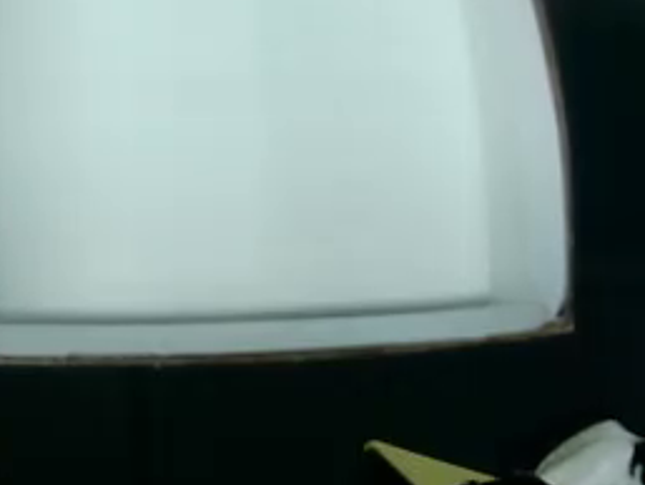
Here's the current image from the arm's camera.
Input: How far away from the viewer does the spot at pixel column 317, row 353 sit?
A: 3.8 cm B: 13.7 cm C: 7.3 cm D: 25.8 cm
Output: D: 25.8 cm
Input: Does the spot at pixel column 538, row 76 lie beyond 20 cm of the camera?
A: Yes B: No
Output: A: Yes
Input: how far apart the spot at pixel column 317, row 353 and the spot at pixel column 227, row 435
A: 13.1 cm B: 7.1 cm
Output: A: 13.1 cm
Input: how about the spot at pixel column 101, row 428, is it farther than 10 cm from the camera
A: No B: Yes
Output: B: Yes
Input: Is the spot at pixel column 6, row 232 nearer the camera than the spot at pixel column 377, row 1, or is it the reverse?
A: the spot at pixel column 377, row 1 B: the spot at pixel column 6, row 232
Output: B: the spot at pixel column 6, row 232
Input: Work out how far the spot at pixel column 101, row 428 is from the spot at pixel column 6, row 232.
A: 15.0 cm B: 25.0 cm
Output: A: 15.0 cm
